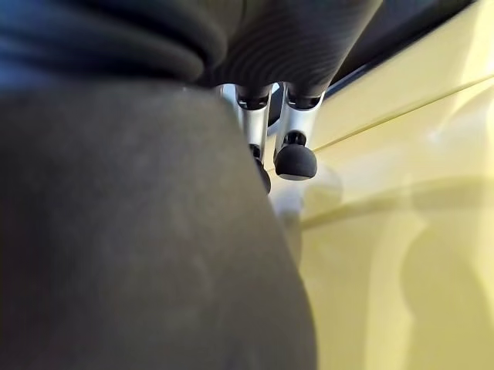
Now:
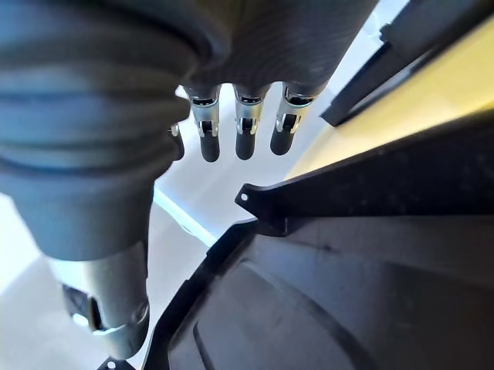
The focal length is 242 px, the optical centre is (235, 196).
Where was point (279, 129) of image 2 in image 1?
on the gripper
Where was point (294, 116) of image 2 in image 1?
on the gripper
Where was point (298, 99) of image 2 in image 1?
on the gripper
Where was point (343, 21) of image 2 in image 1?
on the gripper
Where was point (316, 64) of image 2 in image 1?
on the gripper
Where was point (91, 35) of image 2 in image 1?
on the gripper
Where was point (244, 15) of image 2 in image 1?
on the gripper
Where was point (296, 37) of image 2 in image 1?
on the gripper
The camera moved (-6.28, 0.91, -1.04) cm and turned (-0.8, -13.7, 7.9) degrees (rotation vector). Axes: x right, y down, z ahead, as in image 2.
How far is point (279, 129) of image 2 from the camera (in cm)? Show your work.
Match in image 1: it moves with the camera, so can't triangulate
Depth by eye ≈ 15.9 cm
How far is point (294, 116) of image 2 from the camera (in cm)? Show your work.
Match in image 1: it moves with the camera, so can't triangulate
Depth by eye ≈ 14.4 cm
